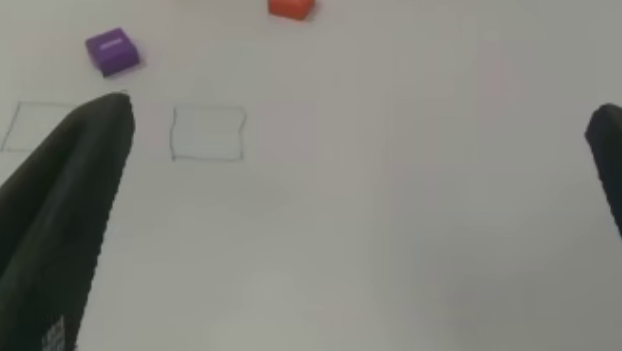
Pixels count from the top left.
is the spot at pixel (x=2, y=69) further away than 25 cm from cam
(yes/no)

yes

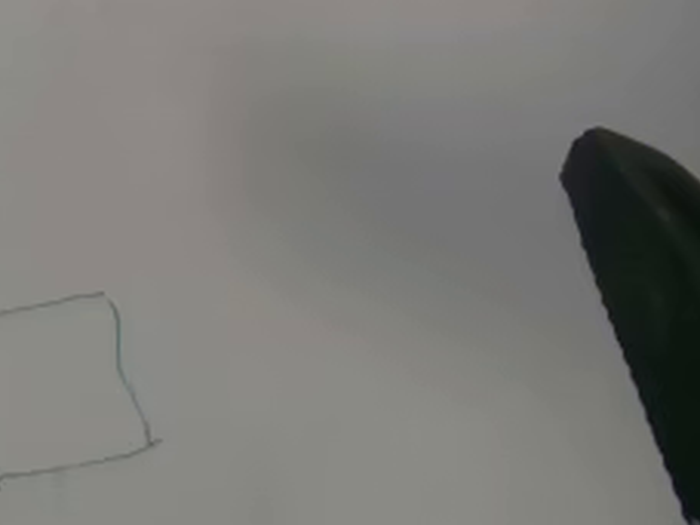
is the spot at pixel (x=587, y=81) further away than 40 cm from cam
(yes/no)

no

